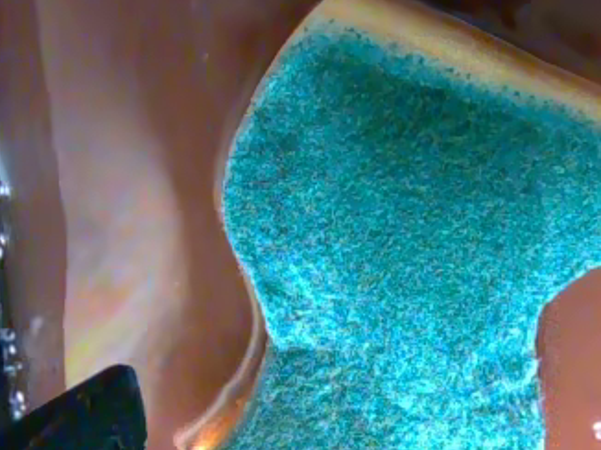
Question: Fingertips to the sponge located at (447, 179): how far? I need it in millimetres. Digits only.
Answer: 37

